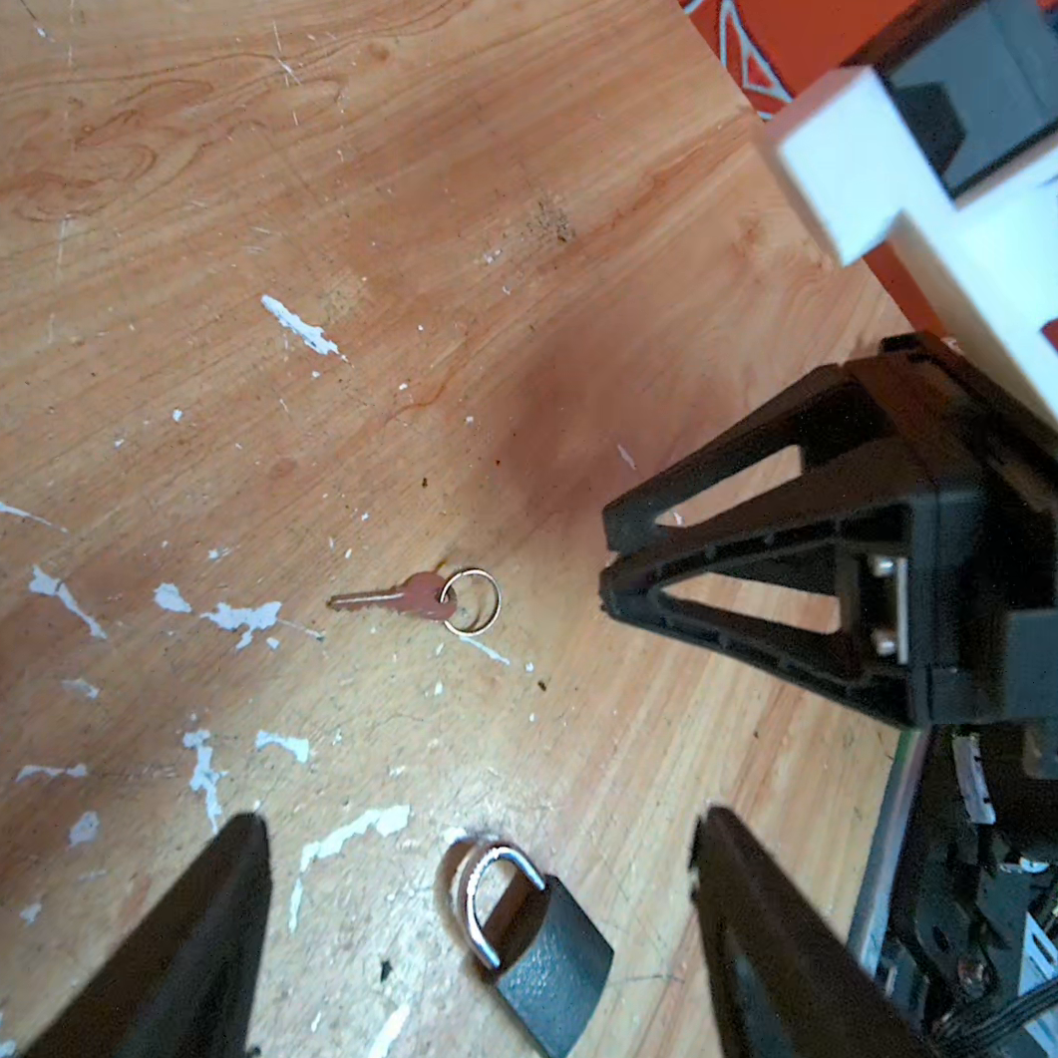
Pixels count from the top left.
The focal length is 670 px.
Width of the padlock please. Report lengths in meters.
0.031 meters
what depth is the padlock at
Report lengths in meters.
0.185 meters
